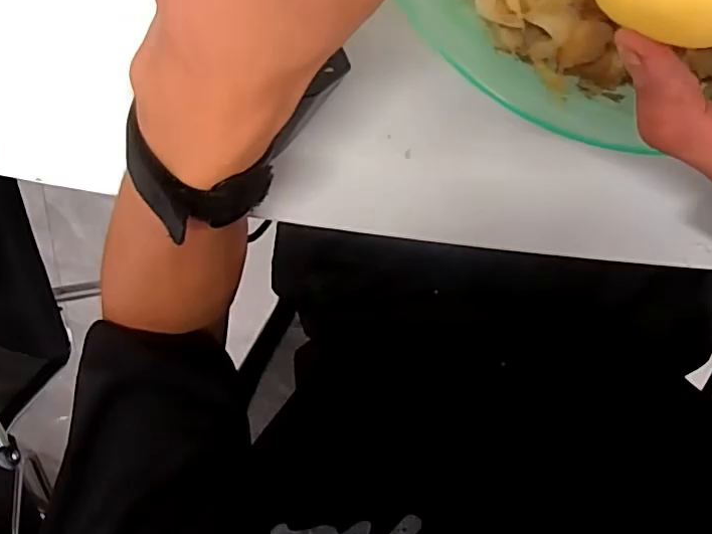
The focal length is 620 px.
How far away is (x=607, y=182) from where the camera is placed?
0.972 ft

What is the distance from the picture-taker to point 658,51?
148 mm

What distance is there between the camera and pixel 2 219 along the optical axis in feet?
2.543

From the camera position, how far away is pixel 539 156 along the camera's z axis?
0.296 meters

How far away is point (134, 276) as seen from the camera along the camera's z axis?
0.304 meters

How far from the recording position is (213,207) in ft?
0.750

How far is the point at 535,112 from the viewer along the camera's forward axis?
8.19 inches

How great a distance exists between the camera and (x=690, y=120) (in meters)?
0.152

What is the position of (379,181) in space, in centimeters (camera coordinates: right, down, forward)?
(1.2, -4.4, 31.5)

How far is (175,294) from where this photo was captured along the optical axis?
1.000ft

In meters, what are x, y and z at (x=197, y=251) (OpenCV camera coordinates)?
(-0.075, -0.006, 0.286)
